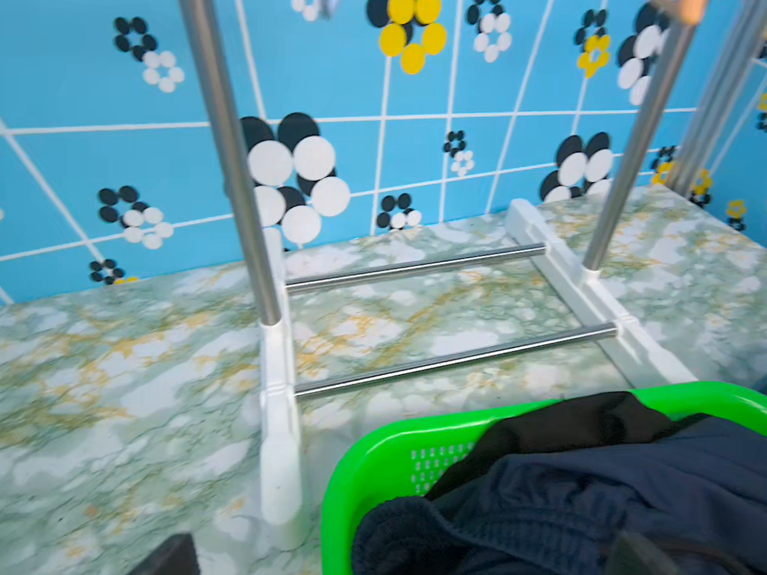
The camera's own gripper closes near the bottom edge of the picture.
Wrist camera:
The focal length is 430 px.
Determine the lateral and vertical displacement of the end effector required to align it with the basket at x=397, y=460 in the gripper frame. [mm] right: 3; down: 148
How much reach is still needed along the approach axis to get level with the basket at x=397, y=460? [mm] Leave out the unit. 178
